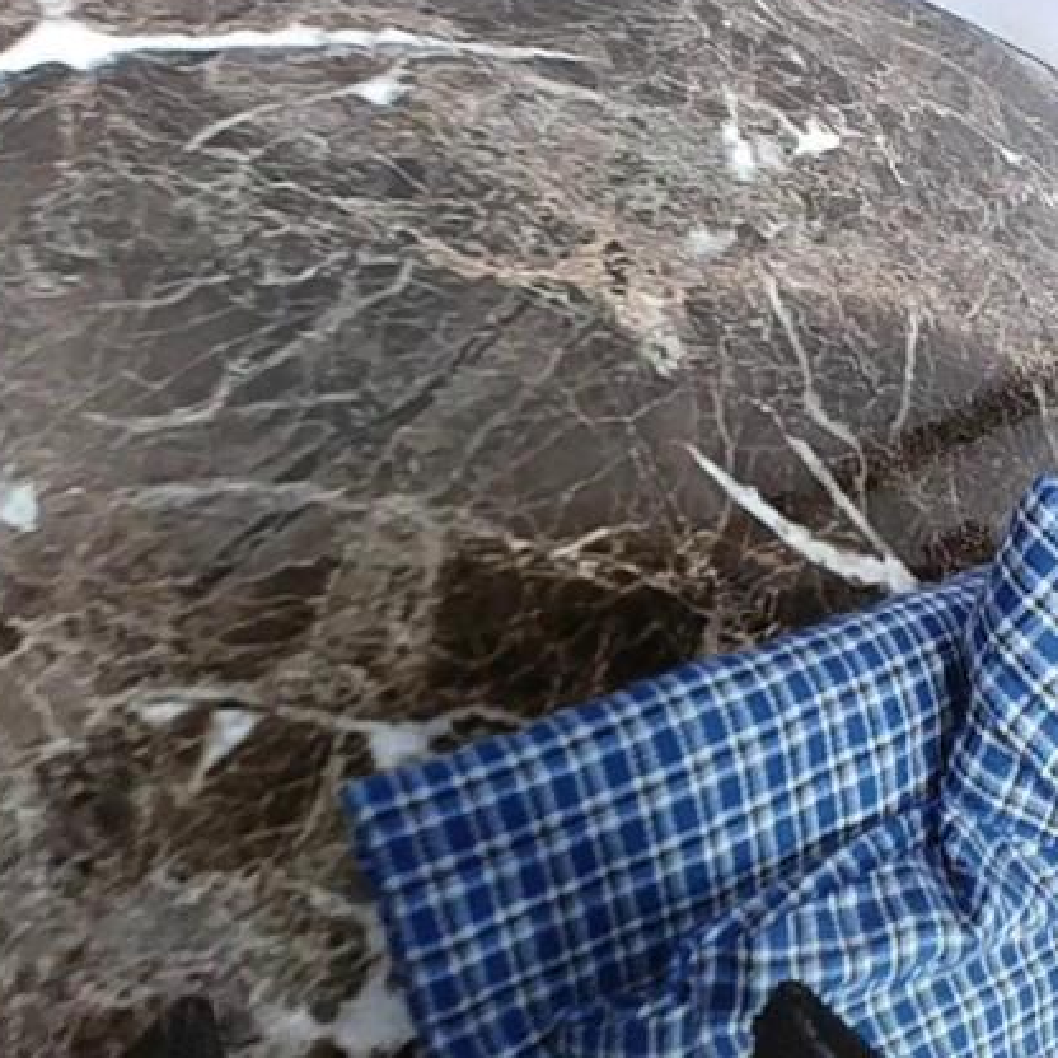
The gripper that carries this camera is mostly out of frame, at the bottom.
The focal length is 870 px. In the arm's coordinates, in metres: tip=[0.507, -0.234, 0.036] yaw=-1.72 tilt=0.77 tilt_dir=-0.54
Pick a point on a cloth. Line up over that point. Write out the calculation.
Cloth: at (982, 807)
Where the gripper would land: (476, 1028)
Gap right in the picture ≈ 0.071 m
Gap up in the picture ≈ 0.023 m
Picture right, in the arm's axes = (cos(yaw), sin(yaw)) = (cos(-1.72), sin(-1.72)) = (-0.149, -0.989)
Picture up, in the arm's axes = (-sin(yaw), cos(yaw)) = (0.989, -0.149)
Move = gap right · picture right + gap up · picture up = 0.071 · (-0.149, -0.989) + 0.023 · (0.989, -0.149) = (0.012, -0.074) m
Goal = tip + move = (0.507, -0.234) + (0.012, -0.074) = (0.519, -0.308) m
Length of the move = √(0.012² + (-0.074)²) = 0.075 m
Lined up before moving (within 0.02 m)? 0.075 ≥ 0.02, so no
